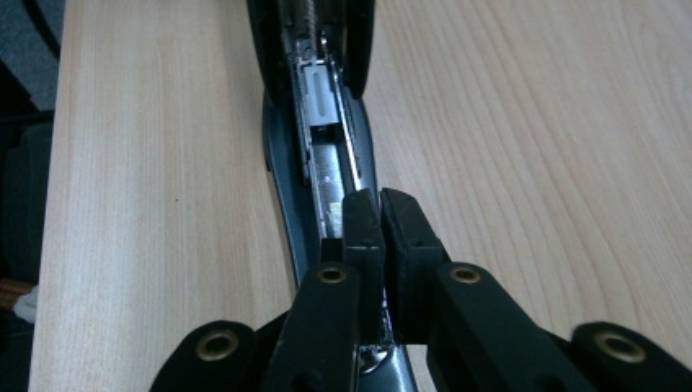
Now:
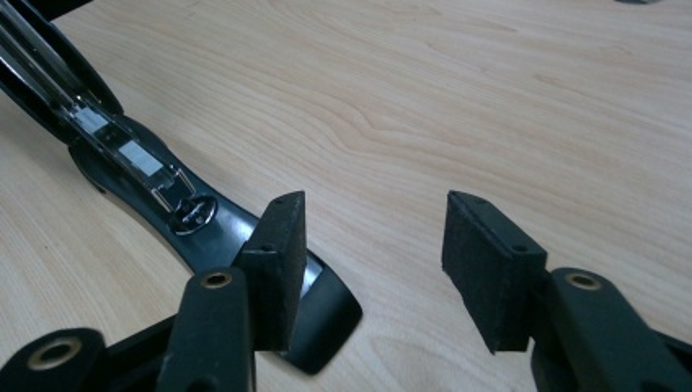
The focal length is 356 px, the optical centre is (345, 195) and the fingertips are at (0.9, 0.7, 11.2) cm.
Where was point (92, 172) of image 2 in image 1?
[275, 141]
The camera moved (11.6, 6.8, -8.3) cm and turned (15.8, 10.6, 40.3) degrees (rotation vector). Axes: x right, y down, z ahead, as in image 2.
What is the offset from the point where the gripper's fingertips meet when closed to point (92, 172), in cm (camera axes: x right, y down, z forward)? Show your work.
Same point in image 1: (275, 141)
Lens distortion: small
Corrected for the turn = (275, 141) rotated by (-15.8, -10.6, -40.3) degrees = (221, 318)
Shift in y = 318 - 172 = 146 px
Pixels from centre = 318 - 195 = 123 px
Depth = (focal length * move down - pixels from centre * move ahead) / shift = (356 * 6.8 - 123 * (-8.3)) / 146 = (2420.8 - (-1020.9)) / 146 = 3441.7 / 146 = 23.6 cm
Right of the camera ~ -17.0 cm
Down from the camera ~ -1.6 cm
Offset = (right, down, depth) - fingertips = (-17.0, -1.6, 23.6) - (0.9, 0.7, 11.2) = (-17.9, -2.3, 12.4) cm
If I closed now, would that point be between the fingertips? no
